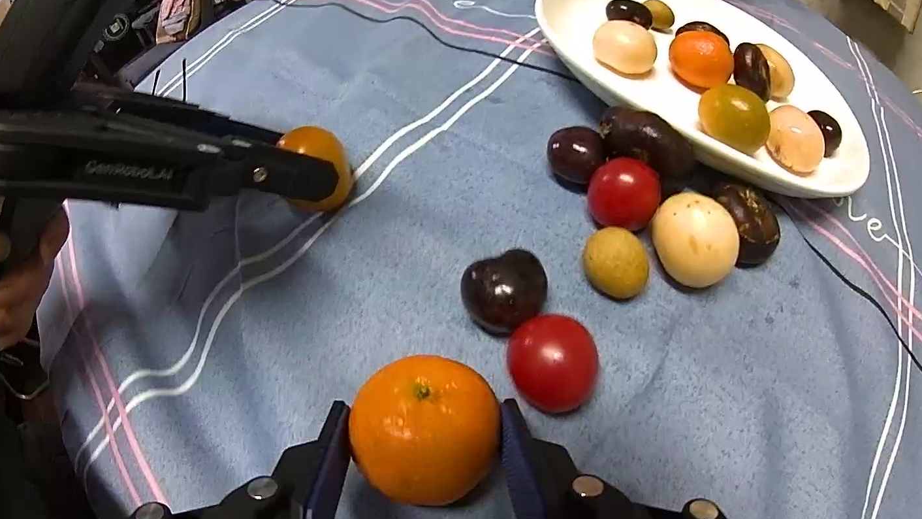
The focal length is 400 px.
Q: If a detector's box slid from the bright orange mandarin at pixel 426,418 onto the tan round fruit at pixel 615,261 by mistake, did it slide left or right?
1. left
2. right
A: 2
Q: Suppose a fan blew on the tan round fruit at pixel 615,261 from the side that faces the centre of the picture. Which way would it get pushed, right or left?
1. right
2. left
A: 1
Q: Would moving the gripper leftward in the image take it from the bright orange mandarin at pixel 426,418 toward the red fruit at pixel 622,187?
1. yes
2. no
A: 2
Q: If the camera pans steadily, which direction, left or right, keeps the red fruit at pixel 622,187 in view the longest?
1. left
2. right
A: 2
